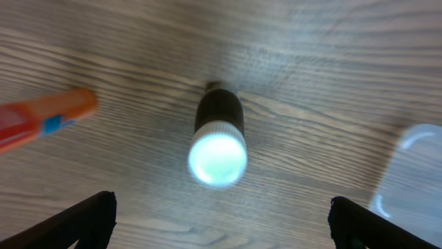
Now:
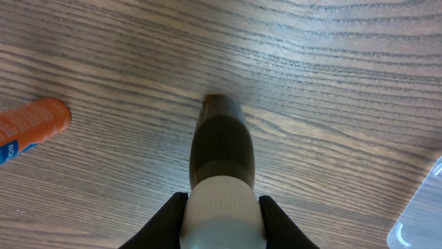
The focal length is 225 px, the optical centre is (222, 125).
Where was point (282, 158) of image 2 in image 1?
[273, 136]
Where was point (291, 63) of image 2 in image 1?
[276, 56]
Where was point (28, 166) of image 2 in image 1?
[59, 147]
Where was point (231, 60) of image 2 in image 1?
[228, 54]
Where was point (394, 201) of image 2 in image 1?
[371, 174]
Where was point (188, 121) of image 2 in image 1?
[193, 105]
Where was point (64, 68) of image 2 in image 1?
[94, 63]
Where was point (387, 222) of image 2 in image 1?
[368, 194]
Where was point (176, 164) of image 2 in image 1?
[183, 144]
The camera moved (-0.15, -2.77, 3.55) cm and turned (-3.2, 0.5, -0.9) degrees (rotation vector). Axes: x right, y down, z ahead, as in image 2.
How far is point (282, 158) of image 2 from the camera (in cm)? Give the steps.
In image 1: (273, 136)
Lens distortion: small
With the camera's turn undone = (273, 136) rotated by (3.2, -0.5, 0.9) degrees = (271, 124)
Disparity in y = 124 - 158 = -34 px
Pixels from centre = 124 - 125 = -1 px
Depth = (focal length * move down - pixels from centre * move ahead) / disparity = (225 * (-2.77) - (-1) * 3.55) / (-34) = (-623.25 - (-3.55)) / (-34) = -619.7 / (-34) = 18.2 cm
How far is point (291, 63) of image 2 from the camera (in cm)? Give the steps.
In image 1: (276, 56)
Lens distortion: small
With the camera's turn undone = (276, 56) rotated by (3.2, -0.5, 0.9) degrees = (276, 43)
Disparity in y = 43 - 63 = -20 px
Pixels from centre = 43 - 125 = -82 px
Depth = (focal length * move down - pixels from centre * move ahead) / disparity = (225 * (-2.77) - (-82) * 3.55) / (-20) = (-623.25 - (-291.1)) / (-20) = -332.15 / (-20) = 16.6 cm
